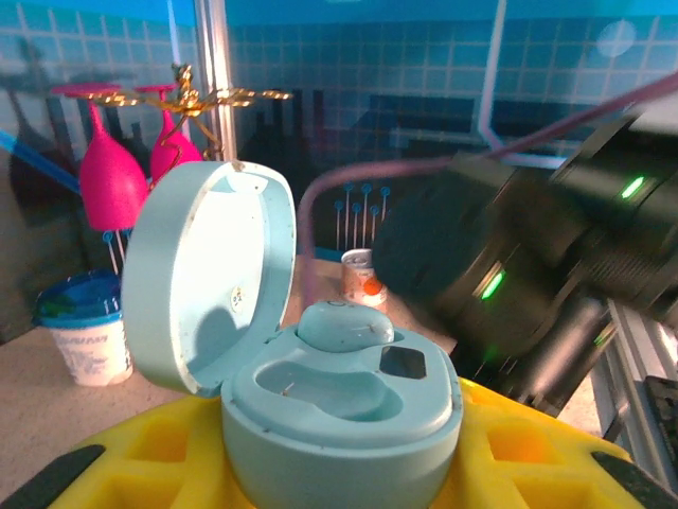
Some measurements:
farthest of point x=434, y=228 and point x=589, y=103 ... point x=589, y=103
point x=583, y=241/point x=193, y=332 farther from lens ... point x=583, y=241
point x=248, y=468 depth value ... 2.3 inches
